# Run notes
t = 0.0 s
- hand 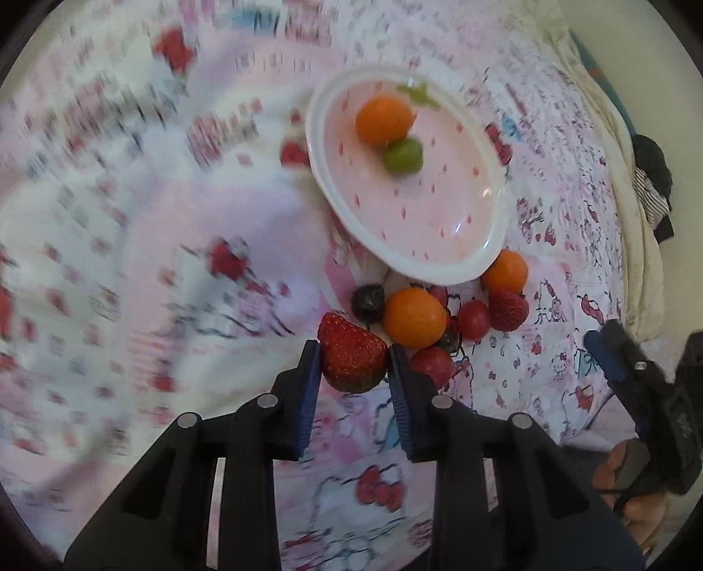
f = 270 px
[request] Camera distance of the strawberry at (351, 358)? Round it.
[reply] Roughly 11 cm from the viewpoint.
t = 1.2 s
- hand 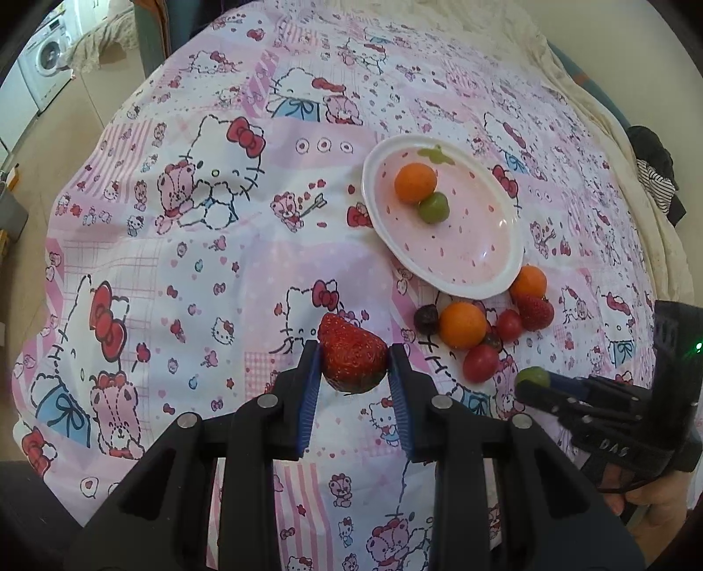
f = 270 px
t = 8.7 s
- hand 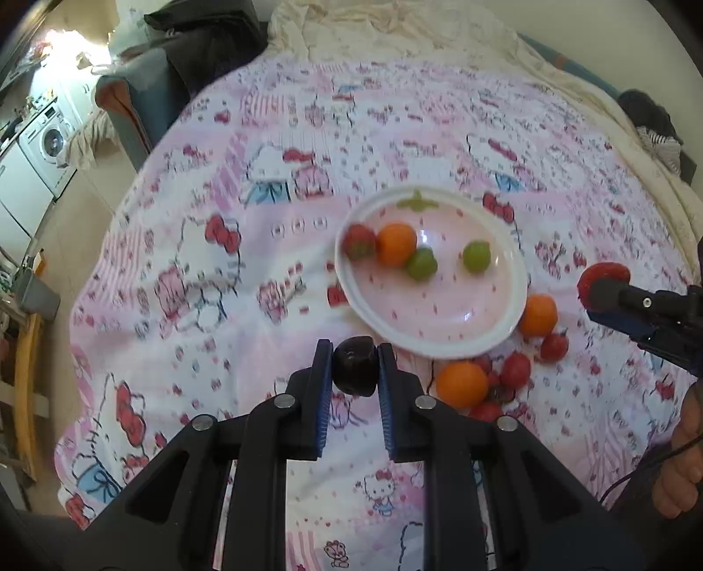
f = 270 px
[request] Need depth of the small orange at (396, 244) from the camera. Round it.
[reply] It's 24 cm away.
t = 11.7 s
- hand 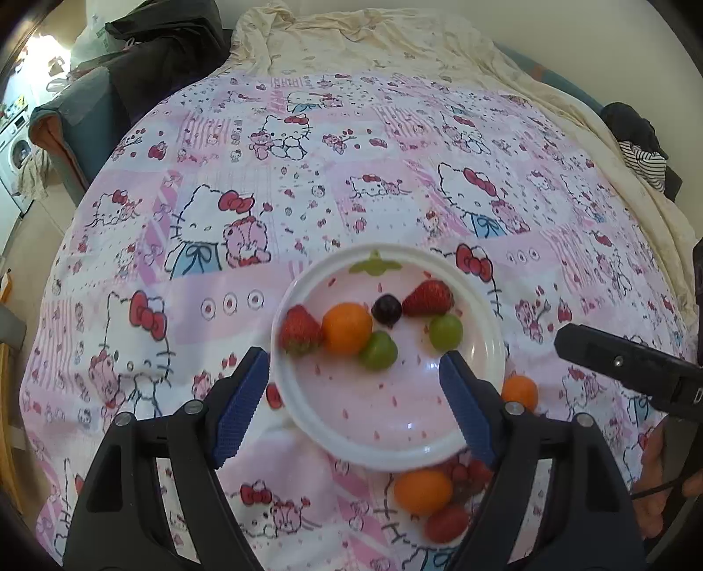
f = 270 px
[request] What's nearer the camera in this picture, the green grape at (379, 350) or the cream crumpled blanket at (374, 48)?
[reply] Closer: the green grape
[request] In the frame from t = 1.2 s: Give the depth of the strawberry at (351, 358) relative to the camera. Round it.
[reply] It's about 11 cm away.
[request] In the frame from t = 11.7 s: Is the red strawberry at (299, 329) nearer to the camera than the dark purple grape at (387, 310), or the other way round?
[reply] I'd say the red strawberry.
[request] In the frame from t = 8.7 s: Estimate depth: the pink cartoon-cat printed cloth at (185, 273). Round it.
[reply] About 23 cm from the camera.
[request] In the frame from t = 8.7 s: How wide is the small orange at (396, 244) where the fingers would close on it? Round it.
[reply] Roughly 4 cm.
